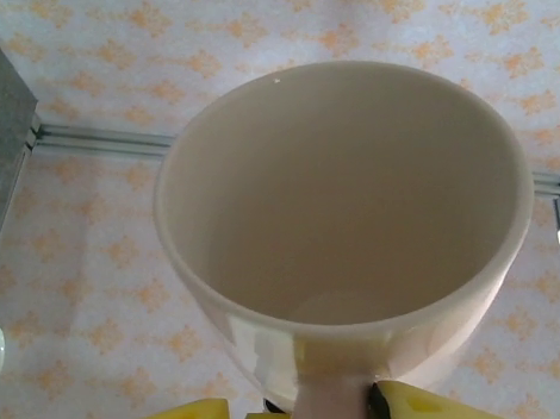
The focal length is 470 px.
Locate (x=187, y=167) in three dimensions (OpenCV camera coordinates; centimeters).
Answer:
(-2.2, -1.0, 11.4)

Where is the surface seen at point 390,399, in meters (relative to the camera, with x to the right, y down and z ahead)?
(0.019, 0.032, 0.077)

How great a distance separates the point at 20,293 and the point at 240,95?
770mm

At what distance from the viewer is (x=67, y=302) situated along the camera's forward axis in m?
0.751

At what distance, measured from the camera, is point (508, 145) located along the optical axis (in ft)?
0.322

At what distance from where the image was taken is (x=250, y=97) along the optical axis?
0.123 metres

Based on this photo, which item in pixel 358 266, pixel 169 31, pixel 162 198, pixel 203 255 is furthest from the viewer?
pixel 169 31

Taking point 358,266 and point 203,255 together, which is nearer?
point 203,255

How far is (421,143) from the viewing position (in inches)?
4.93

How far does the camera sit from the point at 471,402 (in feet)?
2.349

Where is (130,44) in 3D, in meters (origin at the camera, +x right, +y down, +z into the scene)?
(-0.203, -0.224, 0.654)

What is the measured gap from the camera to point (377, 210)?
14.5cm

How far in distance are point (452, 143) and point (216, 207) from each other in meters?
0.063

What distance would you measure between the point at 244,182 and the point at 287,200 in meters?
0.018

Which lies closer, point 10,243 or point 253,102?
point 253,102

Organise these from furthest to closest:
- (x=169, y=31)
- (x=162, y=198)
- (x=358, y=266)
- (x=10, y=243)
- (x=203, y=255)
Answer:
1. (x=10, y=243)
2. (x=169, y=31)
3. (x=358, y=266)
4. (x=203, y=255)
5. (x=162, y=198)

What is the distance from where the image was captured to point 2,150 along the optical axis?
69.8cm

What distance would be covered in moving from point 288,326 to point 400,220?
7.4 cm

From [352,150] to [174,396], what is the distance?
2.174 feet

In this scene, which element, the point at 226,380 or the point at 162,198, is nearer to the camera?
the point at 162,198

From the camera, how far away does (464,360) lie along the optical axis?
743 mm

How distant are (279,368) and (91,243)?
76.8cm

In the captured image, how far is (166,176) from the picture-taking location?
104 millimetres
